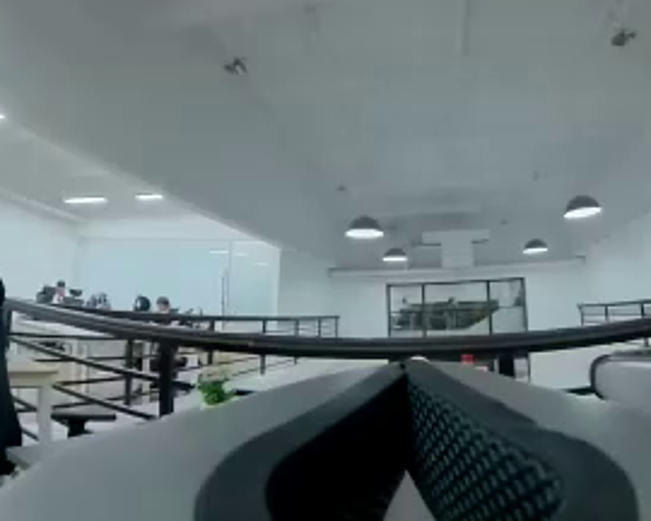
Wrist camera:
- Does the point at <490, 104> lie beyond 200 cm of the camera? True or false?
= true
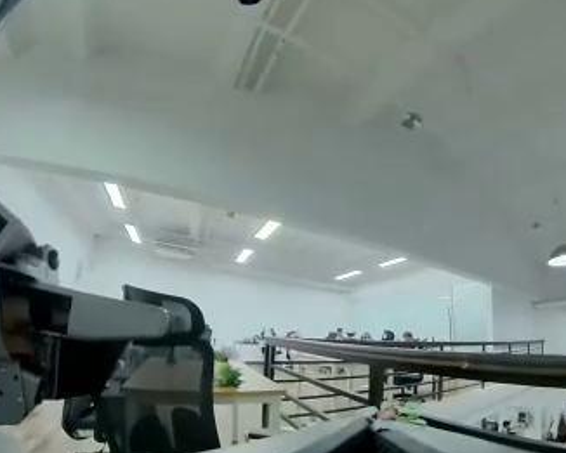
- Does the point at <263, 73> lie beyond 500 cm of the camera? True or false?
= false
